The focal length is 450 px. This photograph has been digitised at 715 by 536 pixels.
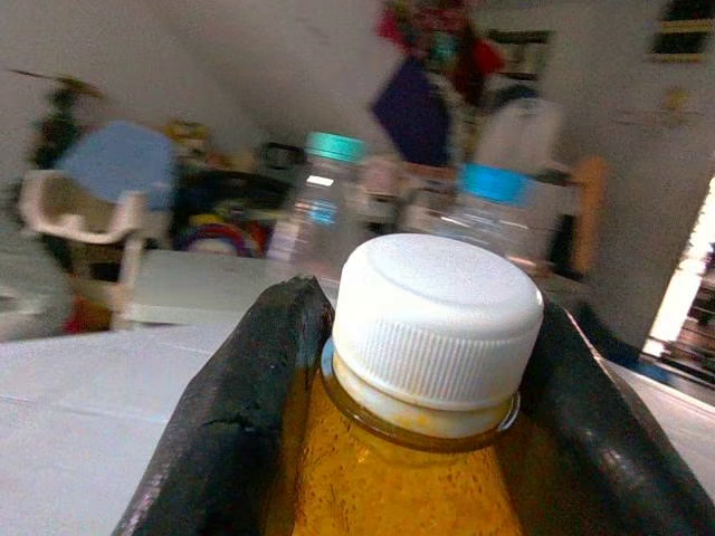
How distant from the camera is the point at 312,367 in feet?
0.23

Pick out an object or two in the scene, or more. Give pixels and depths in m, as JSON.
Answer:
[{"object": "white cap", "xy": [439, 316], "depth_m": 0.058}]

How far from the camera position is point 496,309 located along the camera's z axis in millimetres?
60

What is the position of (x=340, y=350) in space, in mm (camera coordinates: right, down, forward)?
(-3, 13, 67)

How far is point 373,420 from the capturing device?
0.06m

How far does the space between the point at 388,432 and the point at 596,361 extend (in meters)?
0.03

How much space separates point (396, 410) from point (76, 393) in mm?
317

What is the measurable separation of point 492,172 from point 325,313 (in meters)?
0.17

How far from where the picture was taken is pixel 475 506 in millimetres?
66

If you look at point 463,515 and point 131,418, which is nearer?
point 463,515

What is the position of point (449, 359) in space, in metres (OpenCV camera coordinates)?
(0.012, 0.012, 0.058)

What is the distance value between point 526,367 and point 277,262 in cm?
24.3

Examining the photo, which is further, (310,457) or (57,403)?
(57,403)

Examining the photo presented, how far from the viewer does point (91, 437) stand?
267 millimetres

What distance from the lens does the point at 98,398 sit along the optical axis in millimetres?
302

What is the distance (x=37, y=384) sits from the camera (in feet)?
0.99

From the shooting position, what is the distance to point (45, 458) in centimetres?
24.4
